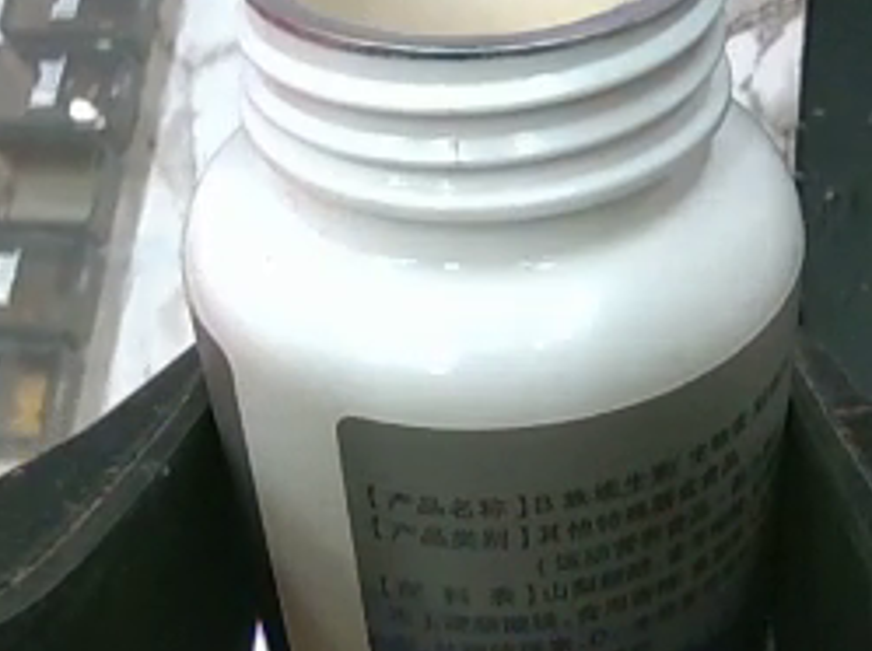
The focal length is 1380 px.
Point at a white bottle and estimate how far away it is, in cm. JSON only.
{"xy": [495, 232], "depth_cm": 9.3}
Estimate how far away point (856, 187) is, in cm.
37.1
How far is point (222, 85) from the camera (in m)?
0.39
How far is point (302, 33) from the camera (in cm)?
8.9
